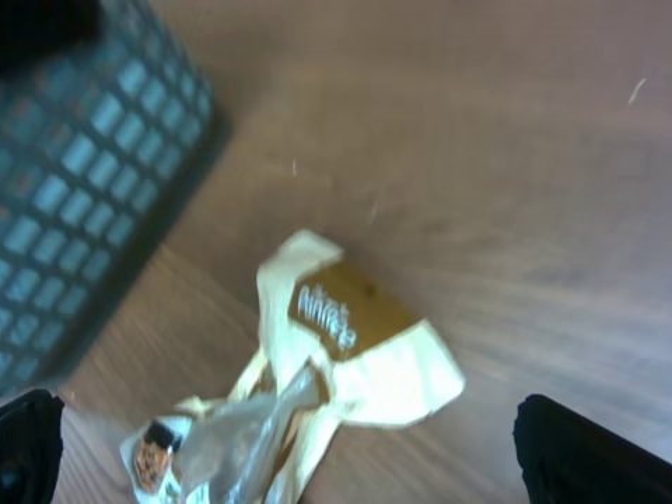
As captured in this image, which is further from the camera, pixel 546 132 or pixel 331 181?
pixel 331 181

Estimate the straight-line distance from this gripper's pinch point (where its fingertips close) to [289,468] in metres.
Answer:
0.19

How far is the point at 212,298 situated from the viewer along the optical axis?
1.212 ft

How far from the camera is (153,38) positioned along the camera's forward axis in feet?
1.10

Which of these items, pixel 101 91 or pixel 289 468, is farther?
pixel 101 91

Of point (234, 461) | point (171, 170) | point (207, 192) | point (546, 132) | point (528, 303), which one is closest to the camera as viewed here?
point (234, 461)

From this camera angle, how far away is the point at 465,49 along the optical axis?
35.8cm

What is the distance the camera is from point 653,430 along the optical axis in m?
0.22

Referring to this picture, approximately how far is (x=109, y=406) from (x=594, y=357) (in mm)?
359

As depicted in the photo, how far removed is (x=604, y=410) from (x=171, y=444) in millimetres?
245

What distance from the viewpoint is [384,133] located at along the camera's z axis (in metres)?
0.36

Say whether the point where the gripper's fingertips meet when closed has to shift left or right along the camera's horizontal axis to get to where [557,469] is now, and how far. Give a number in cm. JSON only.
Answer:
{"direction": "right", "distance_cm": 4.7}

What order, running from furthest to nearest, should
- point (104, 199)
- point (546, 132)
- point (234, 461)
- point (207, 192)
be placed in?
point (207, 192) > point (104, 199) > point (546, 132) > point (234, 461)

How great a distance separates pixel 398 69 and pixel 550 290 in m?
0.22

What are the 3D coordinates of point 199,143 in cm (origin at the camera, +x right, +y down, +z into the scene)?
(-12.6, -10.0, 40.7)

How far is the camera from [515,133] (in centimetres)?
31.0

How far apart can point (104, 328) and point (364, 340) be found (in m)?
0.29

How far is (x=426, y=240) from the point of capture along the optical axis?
12.09 inches

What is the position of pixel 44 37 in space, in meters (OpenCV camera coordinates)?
(-0.186, -0.137, 0.272)

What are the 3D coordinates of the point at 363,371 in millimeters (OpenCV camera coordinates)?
(14, 63, 240)

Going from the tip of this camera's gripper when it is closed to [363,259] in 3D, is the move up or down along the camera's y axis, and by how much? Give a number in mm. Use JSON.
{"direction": "up", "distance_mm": 29}

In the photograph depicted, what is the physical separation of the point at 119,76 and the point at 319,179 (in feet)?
0.56

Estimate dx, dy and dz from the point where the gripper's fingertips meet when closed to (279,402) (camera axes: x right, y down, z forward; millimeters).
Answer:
(-22, 43, 139)

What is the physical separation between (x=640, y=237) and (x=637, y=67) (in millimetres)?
115

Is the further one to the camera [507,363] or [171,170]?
[171,170]

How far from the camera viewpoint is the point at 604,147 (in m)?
0.28

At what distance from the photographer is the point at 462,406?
0.26m
